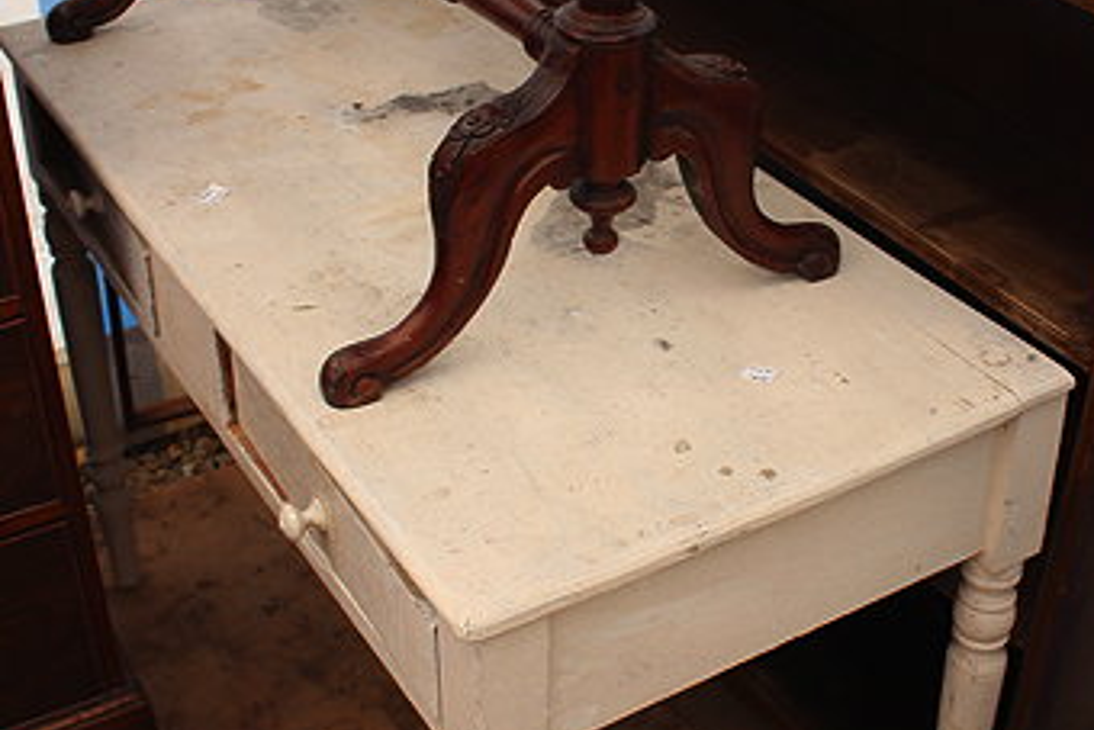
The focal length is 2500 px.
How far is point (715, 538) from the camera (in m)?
2.328
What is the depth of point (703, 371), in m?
2.528
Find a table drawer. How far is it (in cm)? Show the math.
Pixel: (336, 541)
Edges: (233, 365), (435, 725)
Apparent size = √((435 - 233)² + (725 - 365)²) = 413 px
Actual size ≈ 40.9 cm
Distance = focal length × actual size / apparent size = 2500 × 40.9 / 413 = 247.6 cm
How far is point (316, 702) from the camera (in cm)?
354.4
